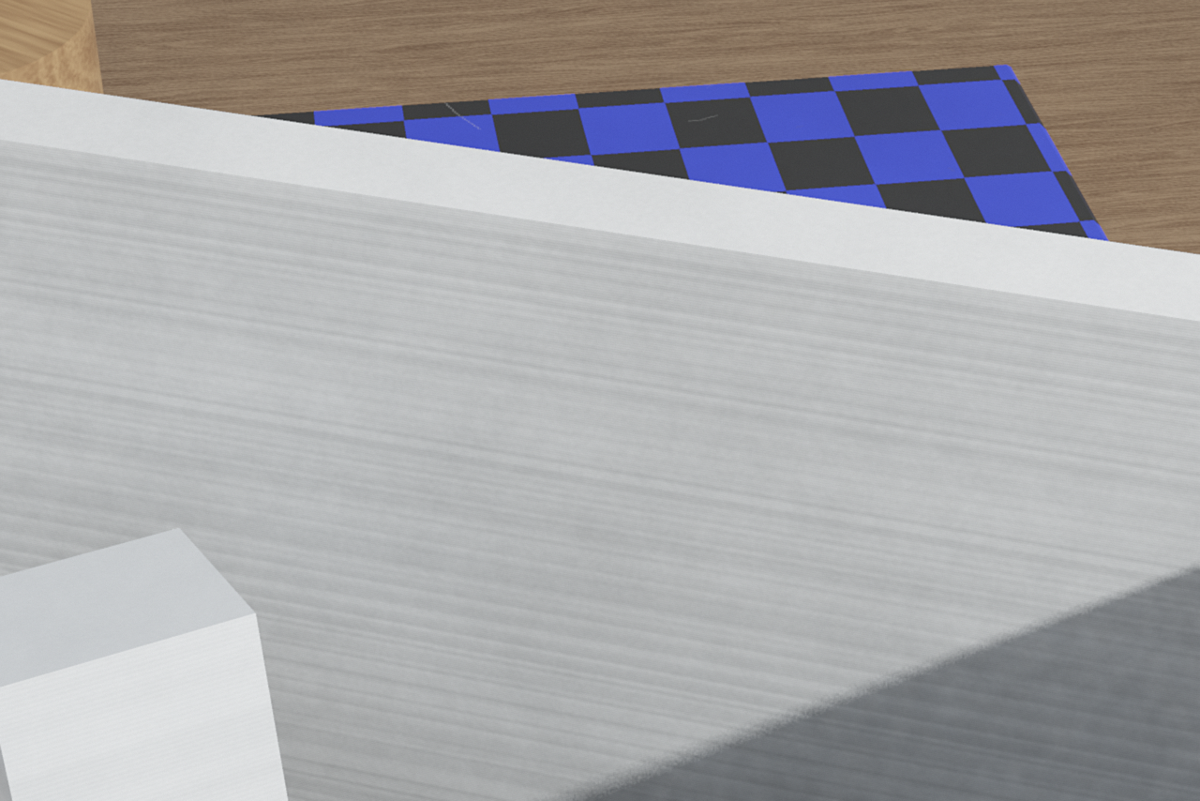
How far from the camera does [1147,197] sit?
2074 millimetres

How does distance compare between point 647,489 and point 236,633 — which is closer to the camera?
point 236,633

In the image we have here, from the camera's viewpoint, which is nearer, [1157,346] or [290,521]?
[1157,346]

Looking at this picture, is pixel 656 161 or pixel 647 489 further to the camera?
pixel 656 161

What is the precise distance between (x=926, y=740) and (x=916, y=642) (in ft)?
0.057

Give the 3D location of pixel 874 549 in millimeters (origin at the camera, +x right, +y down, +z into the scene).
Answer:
(34, 18, 292)

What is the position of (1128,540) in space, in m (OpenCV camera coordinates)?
(0.063, 0.017, 0.281)

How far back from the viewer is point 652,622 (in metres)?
0.309

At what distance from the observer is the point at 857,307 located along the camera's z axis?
271mm

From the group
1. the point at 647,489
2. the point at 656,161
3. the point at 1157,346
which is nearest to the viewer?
the point at 1157,346

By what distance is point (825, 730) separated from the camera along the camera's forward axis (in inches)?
12.33

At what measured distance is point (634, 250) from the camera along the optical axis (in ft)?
0.898

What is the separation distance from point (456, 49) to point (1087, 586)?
2.022 m

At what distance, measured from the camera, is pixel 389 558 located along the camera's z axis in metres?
0.314

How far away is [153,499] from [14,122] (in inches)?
2.22

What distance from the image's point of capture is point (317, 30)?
90.28 inches

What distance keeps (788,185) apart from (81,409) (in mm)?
310

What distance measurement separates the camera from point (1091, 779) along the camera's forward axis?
306 mm

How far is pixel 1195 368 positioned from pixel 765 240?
51 millimetres

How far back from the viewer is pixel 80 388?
31.0 cm

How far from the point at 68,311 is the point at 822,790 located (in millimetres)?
119

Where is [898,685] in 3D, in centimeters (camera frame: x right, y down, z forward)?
(3.9, 3.7, 30.5)

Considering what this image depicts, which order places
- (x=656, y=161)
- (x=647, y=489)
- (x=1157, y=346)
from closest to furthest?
(x=1157, y=346) < (x=647, y=489) < (x=656, y=161)
